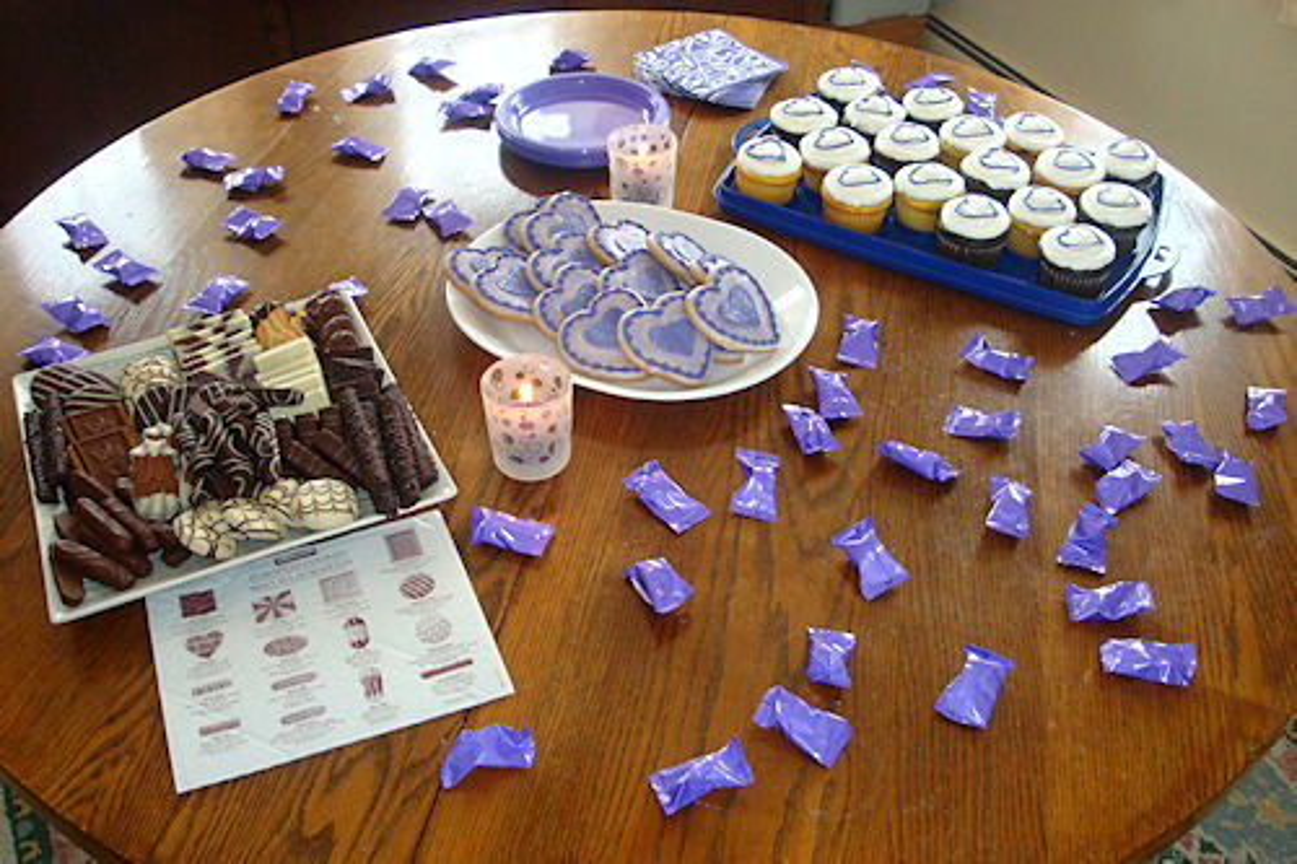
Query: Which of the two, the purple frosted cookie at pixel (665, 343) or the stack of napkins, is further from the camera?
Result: stack of napkins
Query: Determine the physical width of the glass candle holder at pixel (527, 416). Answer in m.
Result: 0.06
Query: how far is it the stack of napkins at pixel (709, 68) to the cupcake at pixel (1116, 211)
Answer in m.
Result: 0.44
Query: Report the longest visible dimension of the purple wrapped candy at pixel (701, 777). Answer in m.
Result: 0.06
